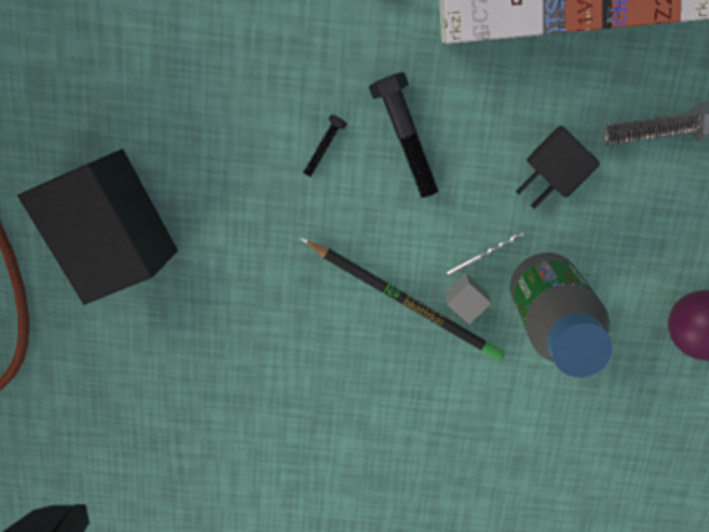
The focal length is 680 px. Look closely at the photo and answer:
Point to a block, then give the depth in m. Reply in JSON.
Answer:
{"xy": [467, 297], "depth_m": 0.403}

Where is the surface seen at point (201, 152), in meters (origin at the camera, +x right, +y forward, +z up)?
(-0.089, 0.402, 0.066)

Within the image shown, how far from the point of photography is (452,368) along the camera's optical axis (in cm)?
44.0

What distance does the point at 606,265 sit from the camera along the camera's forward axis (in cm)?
41.1

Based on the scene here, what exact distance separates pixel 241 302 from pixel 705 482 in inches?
13.43

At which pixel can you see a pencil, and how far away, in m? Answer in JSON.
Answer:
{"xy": [406, 300], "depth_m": 0.418}

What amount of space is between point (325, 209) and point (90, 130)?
0.466 feet

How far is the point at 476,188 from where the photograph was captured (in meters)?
0.399

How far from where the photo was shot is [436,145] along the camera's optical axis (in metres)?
0.392

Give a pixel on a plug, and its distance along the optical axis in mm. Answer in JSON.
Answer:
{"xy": [560, 164], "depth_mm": 375}

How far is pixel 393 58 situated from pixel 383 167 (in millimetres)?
62

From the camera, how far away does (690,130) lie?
1.205ft

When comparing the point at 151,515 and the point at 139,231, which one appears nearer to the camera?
the point at 139,231

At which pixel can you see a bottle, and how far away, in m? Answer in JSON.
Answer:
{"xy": [562, 314], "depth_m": 0.343}

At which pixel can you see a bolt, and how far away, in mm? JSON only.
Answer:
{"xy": [405, 130], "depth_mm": 375}

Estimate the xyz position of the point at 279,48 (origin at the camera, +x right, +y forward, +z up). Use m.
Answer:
(-0.041, 0.379, 0.121)

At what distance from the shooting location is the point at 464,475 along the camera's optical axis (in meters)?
0.467

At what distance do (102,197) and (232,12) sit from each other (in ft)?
0.400

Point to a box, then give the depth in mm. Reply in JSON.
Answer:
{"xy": [101, 226], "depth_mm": 369}

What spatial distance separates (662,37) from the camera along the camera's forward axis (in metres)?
0.365

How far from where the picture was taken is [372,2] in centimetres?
36.8
